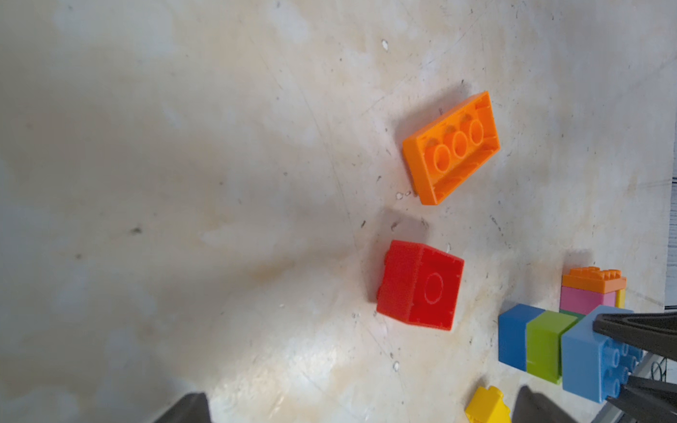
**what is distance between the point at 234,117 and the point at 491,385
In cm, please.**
The straight-line distance between the point at 234,117 and the point at 491,385 is 21.8 centimetres.

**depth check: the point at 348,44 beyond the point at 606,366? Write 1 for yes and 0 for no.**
0

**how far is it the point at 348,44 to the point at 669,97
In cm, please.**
As the crow flies, the point at 348,44 to the point at 669,97 is 64.0 centimetres.

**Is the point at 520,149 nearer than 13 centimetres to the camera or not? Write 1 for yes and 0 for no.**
0

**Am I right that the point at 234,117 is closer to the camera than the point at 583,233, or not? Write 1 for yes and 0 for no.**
1

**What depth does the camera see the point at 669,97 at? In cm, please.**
The point at 669,97 lies at roughly 49.2 centimetres from the camera.

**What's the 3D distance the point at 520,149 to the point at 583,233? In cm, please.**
The Euclidean distance from the point at 520,149 to the point at 583,233 measures 14.3 centimetres.

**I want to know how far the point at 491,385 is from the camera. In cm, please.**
In this image, the depth of the point at 491,385 is roughly 21.0 centimetres.

